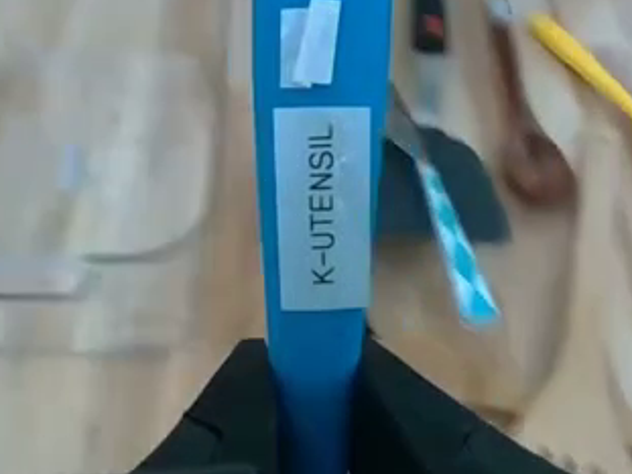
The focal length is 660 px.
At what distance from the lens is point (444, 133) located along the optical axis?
1.415 feet

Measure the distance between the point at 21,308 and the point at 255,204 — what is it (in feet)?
0.474

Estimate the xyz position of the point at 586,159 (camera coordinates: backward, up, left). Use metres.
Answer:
(-0.432, 0.049, -0.170)

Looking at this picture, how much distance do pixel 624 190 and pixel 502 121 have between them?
3.47 inches

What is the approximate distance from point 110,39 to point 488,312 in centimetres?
33.5

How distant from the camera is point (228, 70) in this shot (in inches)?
18.14

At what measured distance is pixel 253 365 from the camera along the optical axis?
0.299 feet

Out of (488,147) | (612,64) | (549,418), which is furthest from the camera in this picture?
(612,64)

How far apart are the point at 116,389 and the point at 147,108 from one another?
197 millimetres

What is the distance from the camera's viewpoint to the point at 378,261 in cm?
37.8

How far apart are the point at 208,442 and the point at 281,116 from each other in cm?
3.7

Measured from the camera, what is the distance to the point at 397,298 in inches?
14.42

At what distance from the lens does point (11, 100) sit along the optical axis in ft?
1.403

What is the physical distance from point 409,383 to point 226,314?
0.272m

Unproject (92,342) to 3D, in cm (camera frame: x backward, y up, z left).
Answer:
(-33.4, -5.5, 11.7)

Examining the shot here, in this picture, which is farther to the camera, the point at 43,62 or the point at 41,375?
the point at 43,62

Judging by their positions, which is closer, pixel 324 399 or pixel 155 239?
pixel 324 399

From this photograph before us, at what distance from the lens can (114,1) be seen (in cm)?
49.5

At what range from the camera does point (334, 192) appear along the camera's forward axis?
8.0 centimetres

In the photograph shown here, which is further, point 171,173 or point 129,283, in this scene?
point 171,173

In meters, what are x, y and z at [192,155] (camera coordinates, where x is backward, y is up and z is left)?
(-0.413, 0.051, 0.079)

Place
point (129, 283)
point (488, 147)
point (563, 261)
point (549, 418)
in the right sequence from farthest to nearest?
point (488, 147), point (563, 261), point (129, 283), point (549, 418)

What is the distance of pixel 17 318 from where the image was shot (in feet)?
1.106
